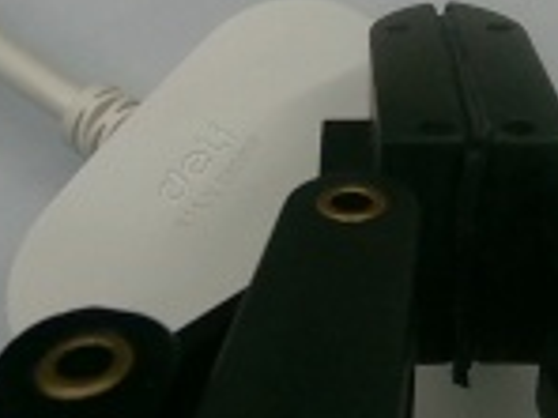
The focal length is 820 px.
> Please report the distance between the lens and the strip seen at 205,163. Answer in a sentence. If it isn't there, say 'not visible'.
The strip seen at 205,163 sits about 119 mm away.
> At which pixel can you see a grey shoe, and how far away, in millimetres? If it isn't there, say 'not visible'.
not visible
